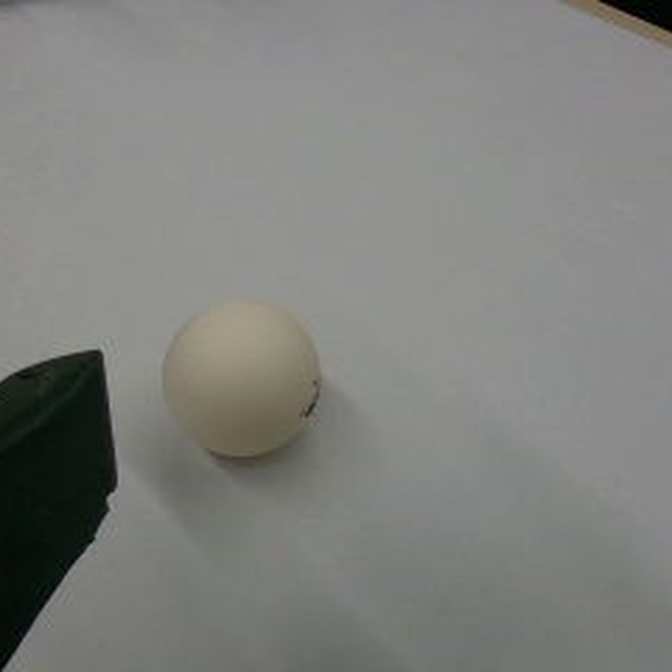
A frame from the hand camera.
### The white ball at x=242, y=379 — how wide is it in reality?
Just about 0.038 m.

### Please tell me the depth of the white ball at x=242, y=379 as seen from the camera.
Roughly 0.141 m from the viewpoint.

